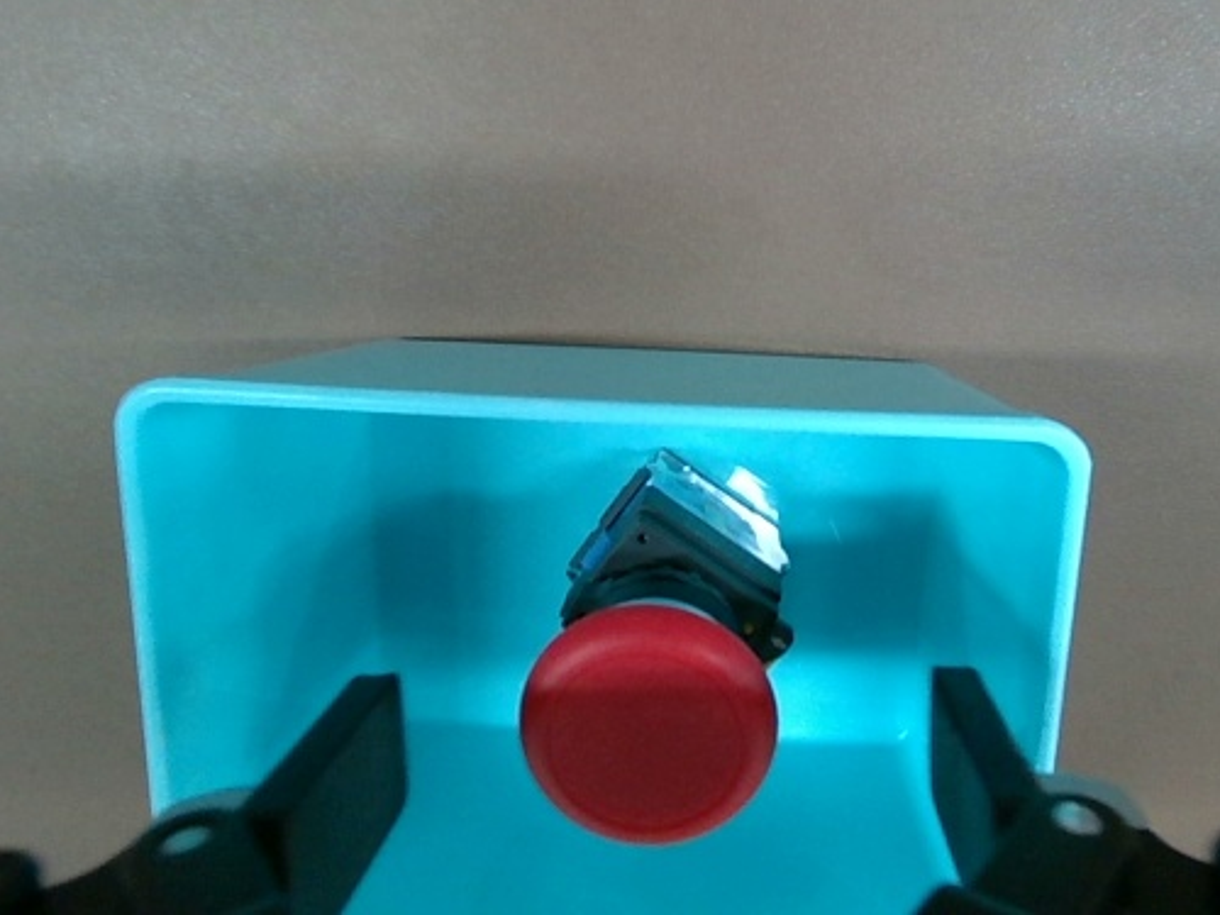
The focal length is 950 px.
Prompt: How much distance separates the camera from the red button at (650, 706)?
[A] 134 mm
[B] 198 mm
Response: A

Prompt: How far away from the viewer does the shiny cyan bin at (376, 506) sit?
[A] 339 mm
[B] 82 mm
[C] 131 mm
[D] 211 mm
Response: D

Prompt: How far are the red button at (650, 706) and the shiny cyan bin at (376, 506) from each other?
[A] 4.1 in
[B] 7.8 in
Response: A

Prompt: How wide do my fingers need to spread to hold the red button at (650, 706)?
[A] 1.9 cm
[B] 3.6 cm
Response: B

